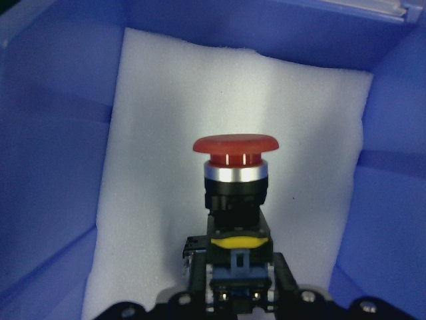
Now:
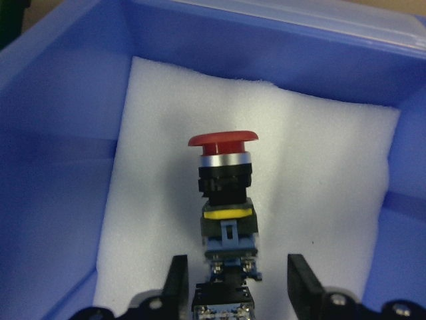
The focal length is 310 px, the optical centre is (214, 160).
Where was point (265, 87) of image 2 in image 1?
[248, 54]
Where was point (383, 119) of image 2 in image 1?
[358, 82]
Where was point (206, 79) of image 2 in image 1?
[193, 48]
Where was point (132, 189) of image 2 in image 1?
[127, 151]
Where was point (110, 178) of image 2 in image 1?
[106, 141]
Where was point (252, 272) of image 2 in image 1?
moved
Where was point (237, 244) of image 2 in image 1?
moved
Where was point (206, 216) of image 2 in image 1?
moved
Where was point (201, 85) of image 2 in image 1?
[189, 53]
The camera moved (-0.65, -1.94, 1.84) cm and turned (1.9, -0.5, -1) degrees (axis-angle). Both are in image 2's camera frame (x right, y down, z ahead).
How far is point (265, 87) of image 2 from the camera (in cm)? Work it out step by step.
Same point in image 1: (248, 54)
Lens distortion: small
Corrected for the turn = (248, 54) rotated by (-1.9, 0.5, 1) degrees = (252, 66)
Disparity in y = 66 - 87 = -21 px
Pixels from centre = 66 - 160 = -94 px
Depth = (focal length × move down - pixels from centre × move ahead) / disparity = (310 × (-1.94) - (-94) × 1.84) / (-21) = (-601.4 - (-172.96)) / (-21) = -428.44 / (-21) = 20.4 cm
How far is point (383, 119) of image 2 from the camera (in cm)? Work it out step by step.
Same point in image 1: (358, 82)
Lens distortion: small
Corrected for the turn = (358, 82) rotated by (-1.9, 0.5, 1) degrees = (361, 95)
Disparity in y = 95 - 119 = -24 px
Pixels from centre = 95 - 160 = -65 px
Depth = (focal length × move down - pixels from centre × move ahead) / disparity = (310 × (-1.94) - (-65) × 1.84) / (-24) = (-601.4 - (-119.6)) / (-24) = -481.8 / (-24) = 20.1 cm
